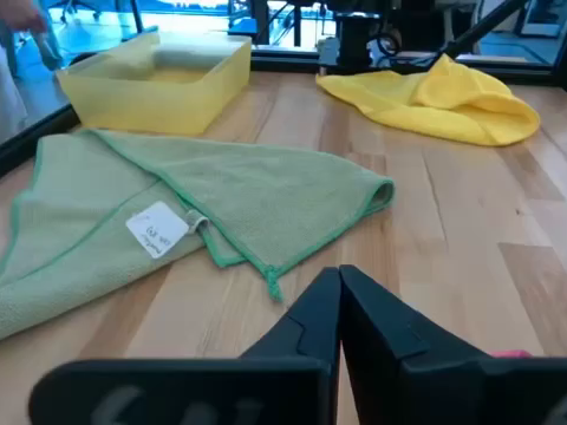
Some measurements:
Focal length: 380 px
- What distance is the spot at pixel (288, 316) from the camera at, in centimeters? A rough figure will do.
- Roughly 7 centimeters.
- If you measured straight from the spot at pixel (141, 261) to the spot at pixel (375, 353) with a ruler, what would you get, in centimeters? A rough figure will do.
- Approximately 26 centimeters.
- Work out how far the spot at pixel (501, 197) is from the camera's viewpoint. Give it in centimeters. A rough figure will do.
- Around 37 centimeters.
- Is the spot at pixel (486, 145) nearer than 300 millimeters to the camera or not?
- no
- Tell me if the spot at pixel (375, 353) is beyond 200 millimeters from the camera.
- no
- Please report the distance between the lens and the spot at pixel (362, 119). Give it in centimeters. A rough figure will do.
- The camera is 53 centimeters from the spot at pixel (362, 119).
